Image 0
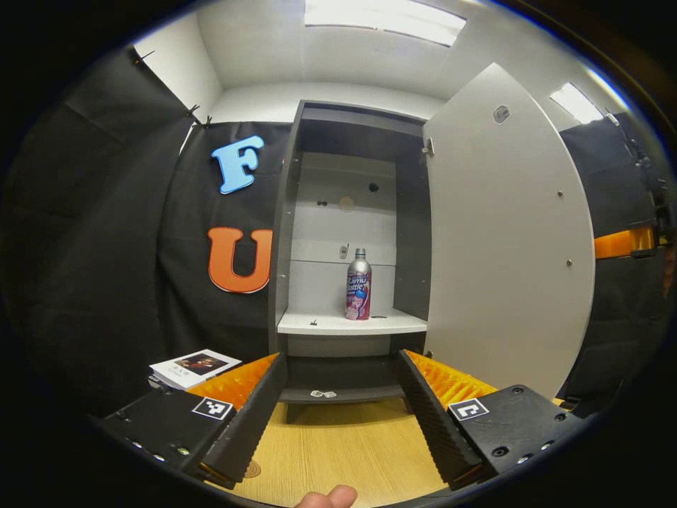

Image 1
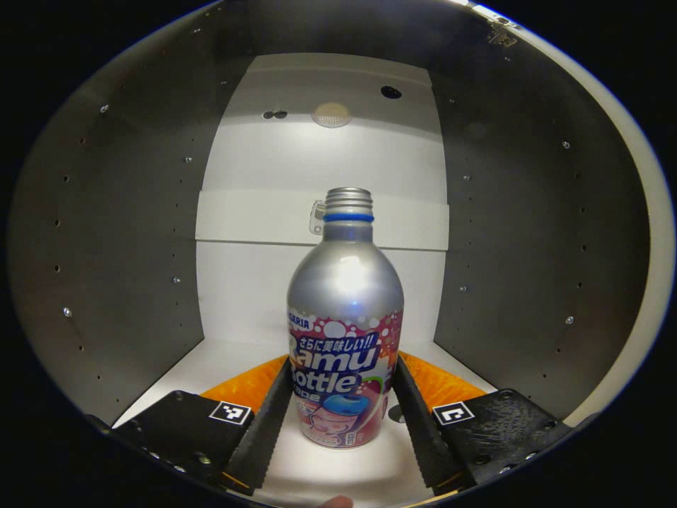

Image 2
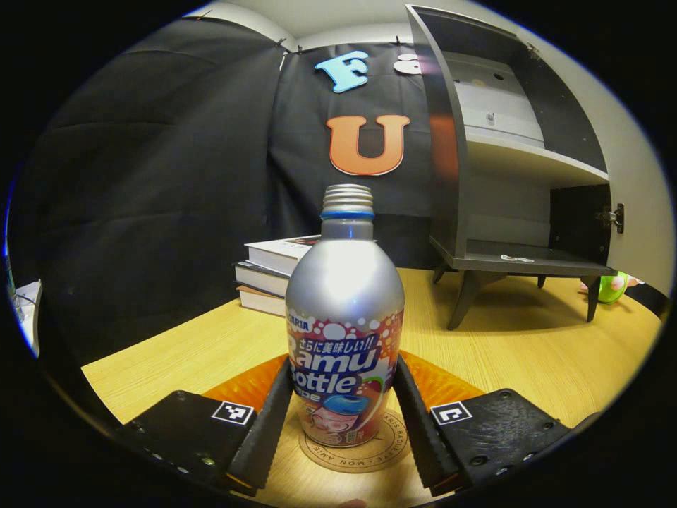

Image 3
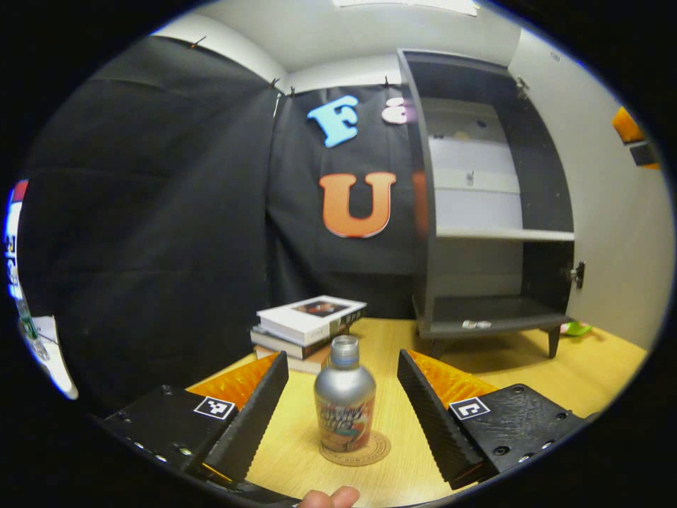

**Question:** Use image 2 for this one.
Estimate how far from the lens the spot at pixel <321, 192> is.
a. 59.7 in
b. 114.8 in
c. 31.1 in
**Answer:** c.

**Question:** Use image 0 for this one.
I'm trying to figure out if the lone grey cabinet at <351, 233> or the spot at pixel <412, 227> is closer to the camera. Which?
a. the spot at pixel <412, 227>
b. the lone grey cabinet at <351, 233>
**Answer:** a.

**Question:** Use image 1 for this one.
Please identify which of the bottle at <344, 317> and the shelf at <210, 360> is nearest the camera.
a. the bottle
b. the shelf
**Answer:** a.

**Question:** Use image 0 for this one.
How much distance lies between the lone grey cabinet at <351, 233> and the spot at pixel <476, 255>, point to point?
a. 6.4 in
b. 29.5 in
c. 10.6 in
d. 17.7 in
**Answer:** d.

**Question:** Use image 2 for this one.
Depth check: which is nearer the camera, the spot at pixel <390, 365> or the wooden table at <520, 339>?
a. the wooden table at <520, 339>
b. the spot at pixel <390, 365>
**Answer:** b.

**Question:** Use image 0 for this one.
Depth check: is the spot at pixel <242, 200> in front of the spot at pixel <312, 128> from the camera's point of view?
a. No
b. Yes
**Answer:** a.

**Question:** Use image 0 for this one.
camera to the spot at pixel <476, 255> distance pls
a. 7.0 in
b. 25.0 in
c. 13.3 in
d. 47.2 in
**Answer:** c.

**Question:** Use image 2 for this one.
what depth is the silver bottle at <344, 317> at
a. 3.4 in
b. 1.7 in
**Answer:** a.

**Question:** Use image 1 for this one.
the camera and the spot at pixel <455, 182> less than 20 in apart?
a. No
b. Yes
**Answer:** b.

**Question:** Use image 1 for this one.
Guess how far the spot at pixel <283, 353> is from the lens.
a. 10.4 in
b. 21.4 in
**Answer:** a.

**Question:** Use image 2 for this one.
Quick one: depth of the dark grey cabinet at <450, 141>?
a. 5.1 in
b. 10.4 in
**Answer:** b.

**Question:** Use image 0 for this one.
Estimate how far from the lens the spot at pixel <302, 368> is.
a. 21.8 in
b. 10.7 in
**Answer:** a.

